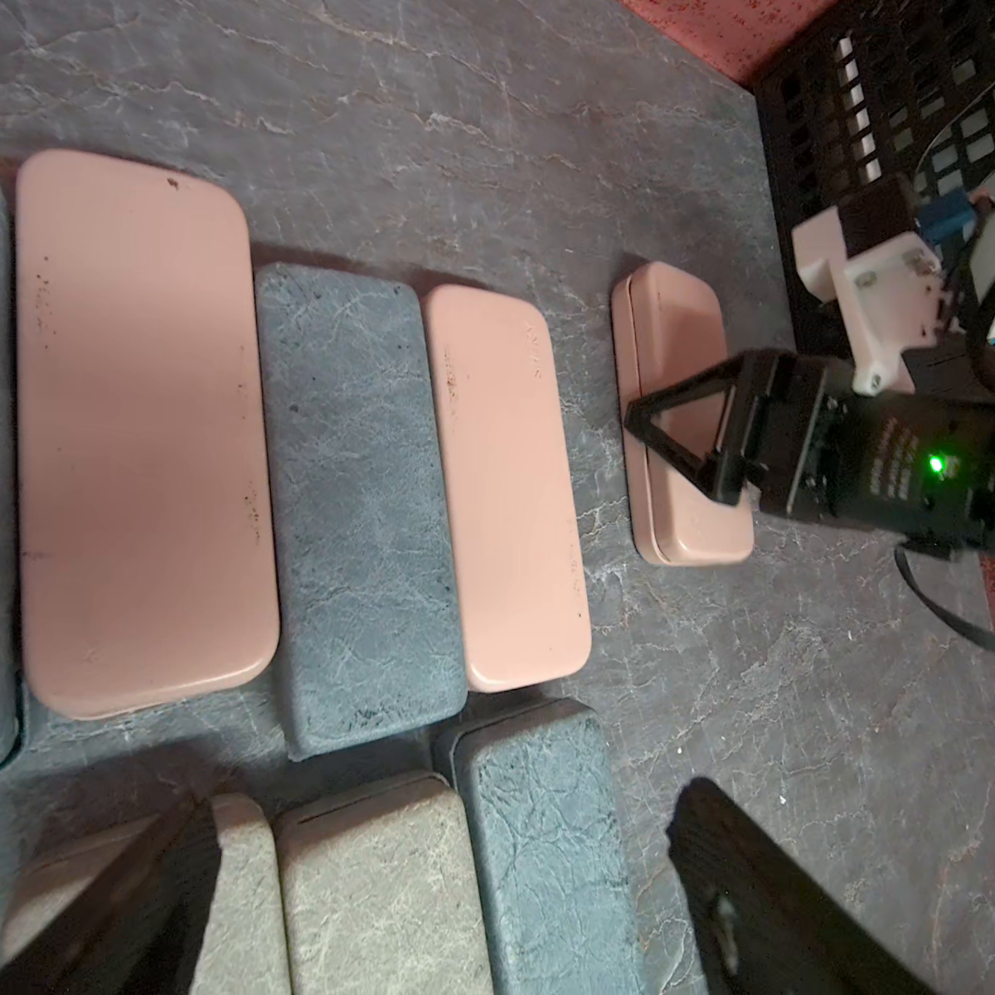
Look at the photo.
the pink case @ 142,433 camera distance: 17.1 centimetres.
